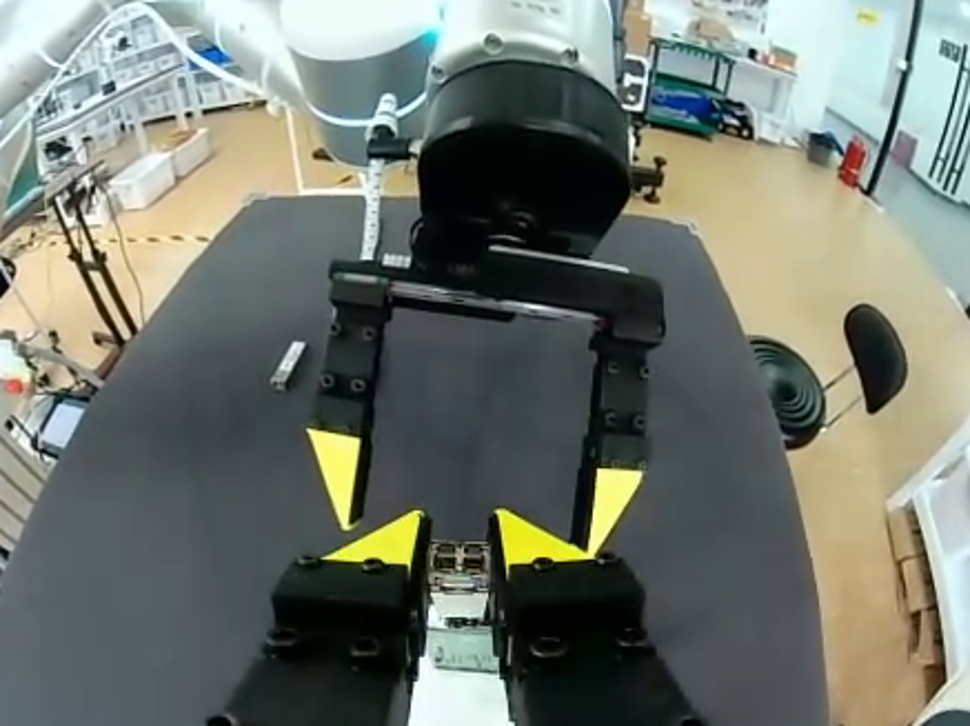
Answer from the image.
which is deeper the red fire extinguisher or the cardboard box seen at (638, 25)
The red fire extinguisher is further.

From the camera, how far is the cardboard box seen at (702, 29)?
113.1 inches from the camera.

